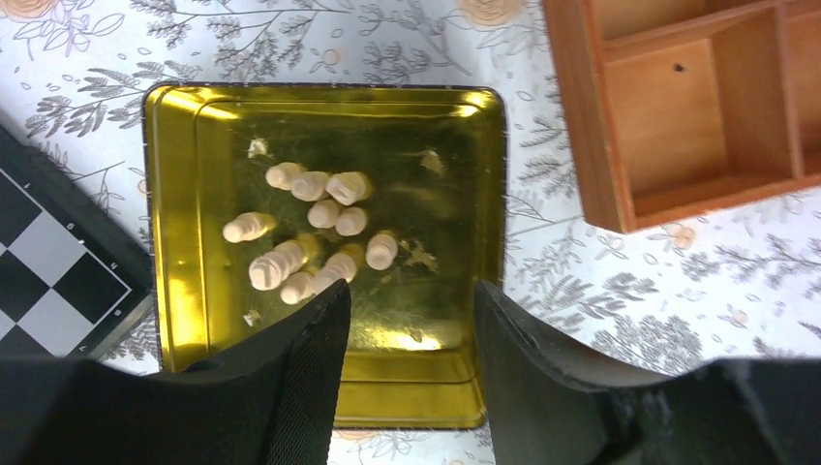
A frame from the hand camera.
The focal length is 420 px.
**Question:** Is my end effector aligned on the tan pawn near [351, 222] inside 3 cm? True or false?
**Answer:** False.

**Question:** How much does the wrist need to advance for the fingertips to be even with the gold tin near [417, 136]?
**Answer:** 11.7 cm.

**Question:** How far from the tips of my gripper is the flowery table cover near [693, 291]?
**Answer:** 20.7 cm.

**Question:** Robot, how far forward along the gripper's pointing direction is the tan pawn near [351, 222] from your fingertips?
**Answer:** 6.8 cm.

